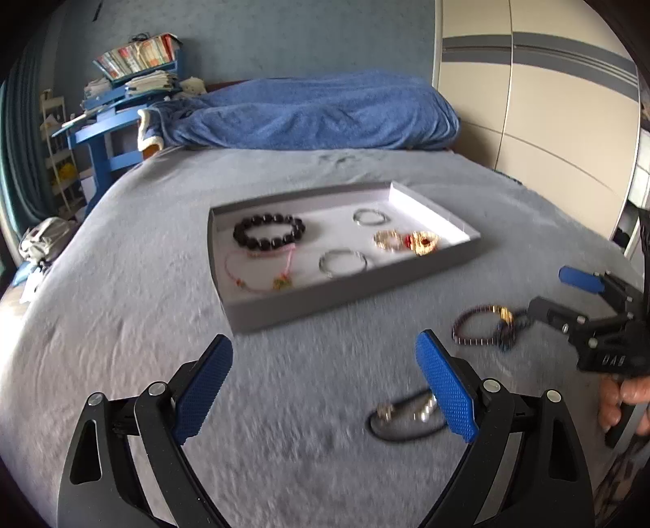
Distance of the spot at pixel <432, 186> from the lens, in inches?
~21.0 inches
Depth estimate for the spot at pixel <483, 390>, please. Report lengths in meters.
~0.064 meters
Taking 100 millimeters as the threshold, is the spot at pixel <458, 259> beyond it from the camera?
yes
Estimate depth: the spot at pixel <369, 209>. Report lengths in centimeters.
~37.4 centimeters
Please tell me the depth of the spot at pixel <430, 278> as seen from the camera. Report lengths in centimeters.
~24.8 centimeters
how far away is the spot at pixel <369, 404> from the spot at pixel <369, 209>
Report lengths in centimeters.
~29.5 centimeters
